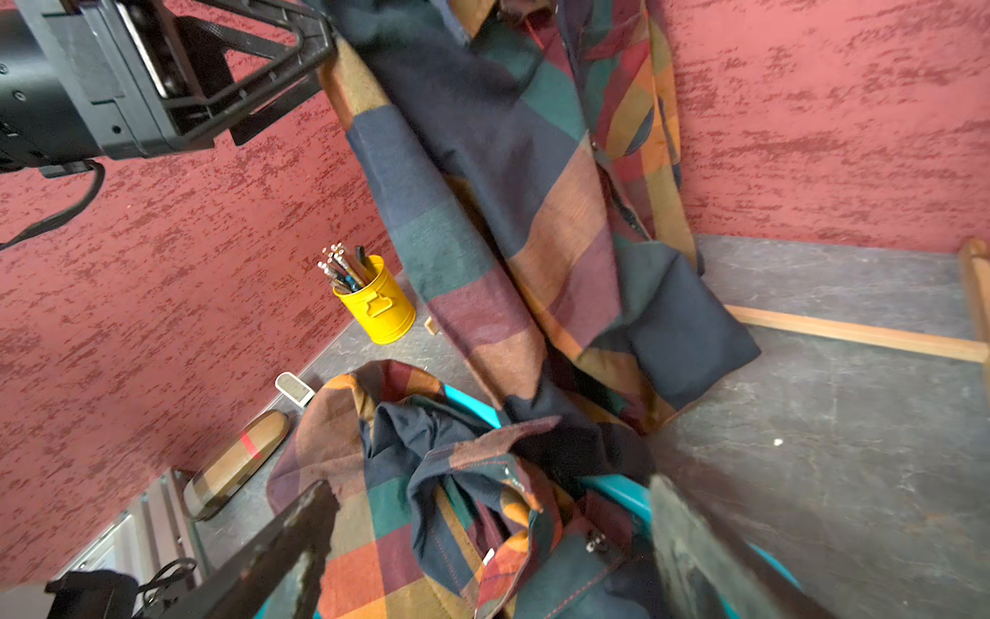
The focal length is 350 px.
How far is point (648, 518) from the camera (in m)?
0.229
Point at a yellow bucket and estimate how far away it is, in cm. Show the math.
Pixel: (379, 306)
Opposite edges: (356, 319), (398, 285)
Apparent size = √((398 - 356)² + (319 - 285)²) = 54 px
Actual size ≈ 8.5 cm
Distance = focal length × actual size / apparent size = 350 × 8.5 / 54 = 55.1 cm
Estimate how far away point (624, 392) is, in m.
0.308
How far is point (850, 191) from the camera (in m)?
0.402
